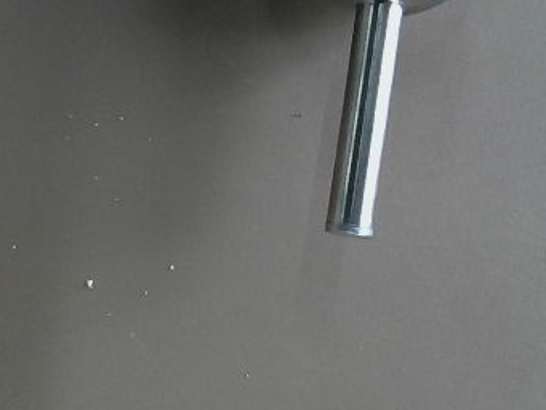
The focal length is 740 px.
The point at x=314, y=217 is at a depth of 0.34 m.
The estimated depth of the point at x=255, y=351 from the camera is 0.34 m.
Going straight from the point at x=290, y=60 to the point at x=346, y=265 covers 0.10 m.
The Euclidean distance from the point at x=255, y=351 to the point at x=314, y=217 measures 0.07 m.
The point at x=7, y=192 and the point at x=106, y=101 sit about 0.06 m from each other.
